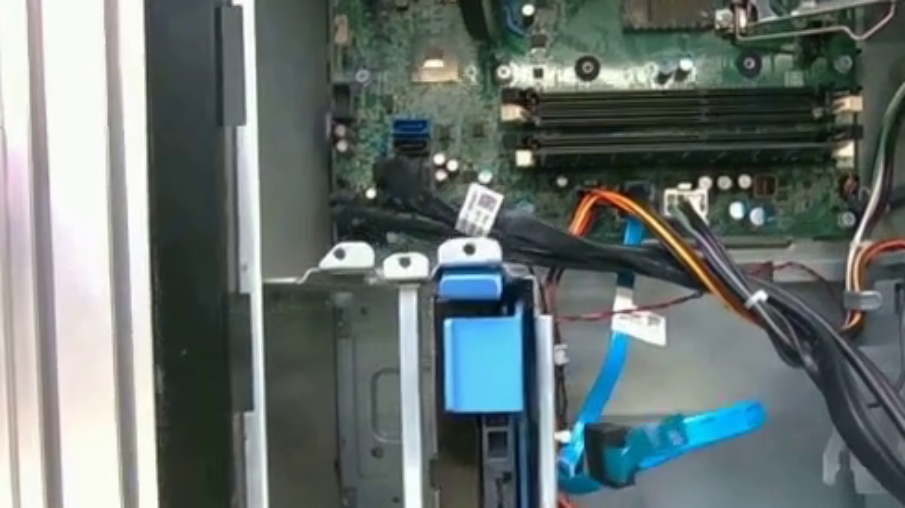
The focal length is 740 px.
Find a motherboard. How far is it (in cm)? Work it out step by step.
Location: (538, 45)
Edge pixels: (332, 49), (857, 49)
Apparent span = 857 - 332 = 525 px
Real span: about 24.3 cm
Distance from the camera = focal length * real span / apparent span = 740 * 24.3 / 525 = 34.3 cm
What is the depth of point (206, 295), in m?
0.189
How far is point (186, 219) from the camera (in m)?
0.188
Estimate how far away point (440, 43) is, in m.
0.342
